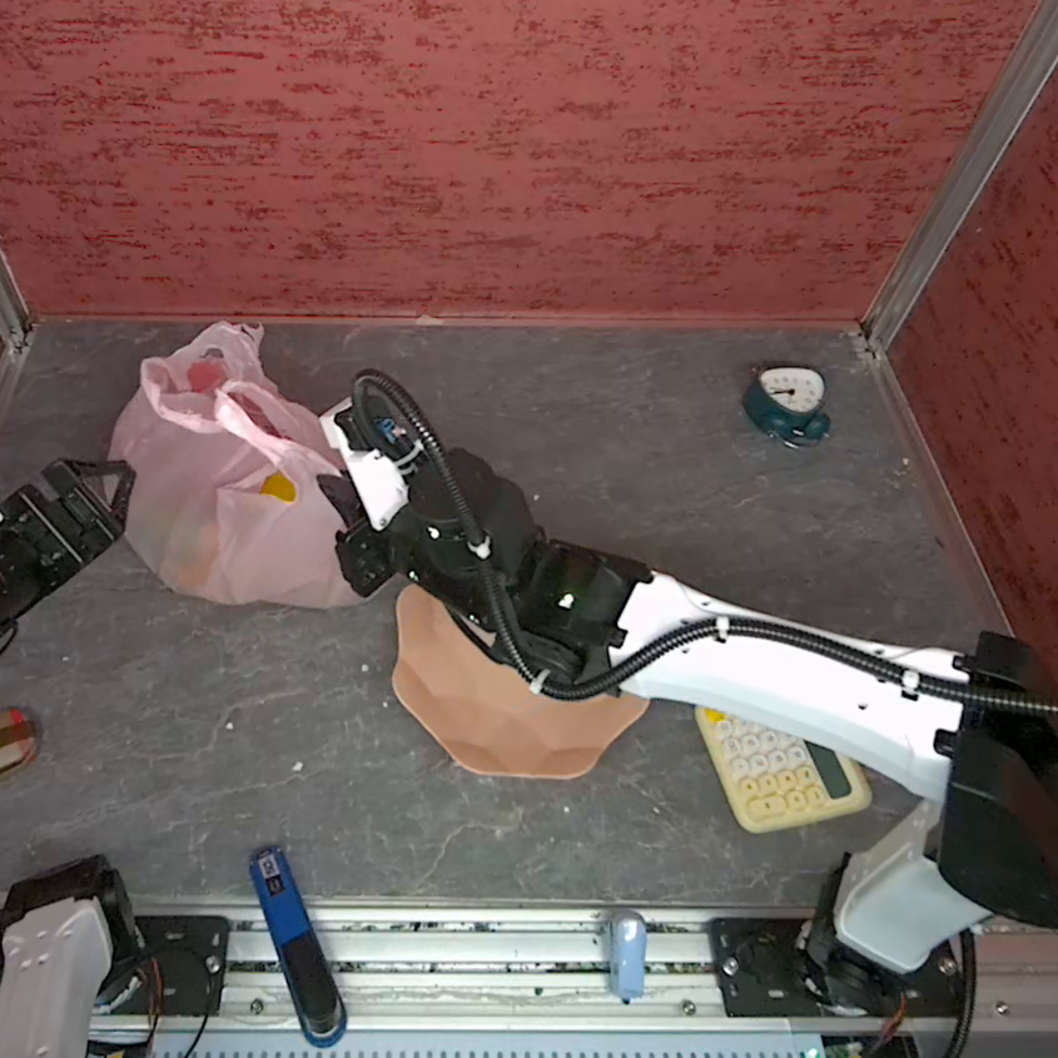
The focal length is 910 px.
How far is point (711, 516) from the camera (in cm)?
105.2
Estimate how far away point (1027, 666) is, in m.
0.45
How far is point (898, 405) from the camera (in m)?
1.23
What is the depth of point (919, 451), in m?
1.18
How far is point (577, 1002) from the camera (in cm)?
74.5
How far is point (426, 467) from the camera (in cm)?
58.3
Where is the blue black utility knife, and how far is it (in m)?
(316, 1004), 0.693 m
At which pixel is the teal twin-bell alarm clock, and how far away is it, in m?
(786, 403), 1.107 m
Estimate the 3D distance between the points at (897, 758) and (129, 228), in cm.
100.6
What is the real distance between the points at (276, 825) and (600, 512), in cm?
48.8
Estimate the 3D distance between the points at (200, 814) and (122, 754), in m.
0.10
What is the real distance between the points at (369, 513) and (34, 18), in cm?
66.8
